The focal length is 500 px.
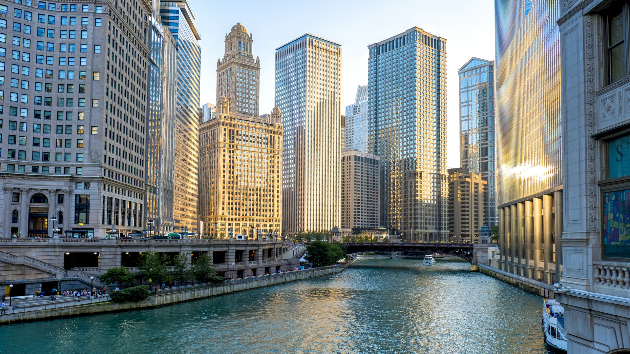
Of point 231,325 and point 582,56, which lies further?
point 231,325

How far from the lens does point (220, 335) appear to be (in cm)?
5866

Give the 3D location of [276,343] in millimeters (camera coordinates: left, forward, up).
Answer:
(4240, 55781, -18433)

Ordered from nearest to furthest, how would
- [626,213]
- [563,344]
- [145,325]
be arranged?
[626,213]
[563,344]
[145,325]

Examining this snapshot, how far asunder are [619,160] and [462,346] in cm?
4377

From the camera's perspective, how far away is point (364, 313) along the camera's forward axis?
252ft

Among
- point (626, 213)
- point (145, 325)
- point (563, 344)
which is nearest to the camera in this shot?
point (626, 213)

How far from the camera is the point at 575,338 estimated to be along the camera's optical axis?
18.5 meters

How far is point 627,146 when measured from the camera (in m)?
16.8

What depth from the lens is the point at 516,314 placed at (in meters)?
74.4

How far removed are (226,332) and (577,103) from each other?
5050cm

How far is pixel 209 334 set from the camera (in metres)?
58.9

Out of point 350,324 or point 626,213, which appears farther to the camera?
point 350,324

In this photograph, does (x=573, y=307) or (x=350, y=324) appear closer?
(x=573, y=307)

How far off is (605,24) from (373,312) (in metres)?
65.7

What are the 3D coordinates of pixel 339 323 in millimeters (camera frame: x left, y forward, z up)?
(-3294, 68688, -19964)

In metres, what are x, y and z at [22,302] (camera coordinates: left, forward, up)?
(37.58, 64.69, -16.18)

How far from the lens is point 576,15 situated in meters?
19.6

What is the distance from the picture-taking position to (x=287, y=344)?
5506cm

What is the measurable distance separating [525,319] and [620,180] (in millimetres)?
60474

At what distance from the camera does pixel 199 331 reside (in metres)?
60.1

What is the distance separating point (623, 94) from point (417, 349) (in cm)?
4370

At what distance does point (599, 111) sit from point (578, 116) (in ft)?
2.91
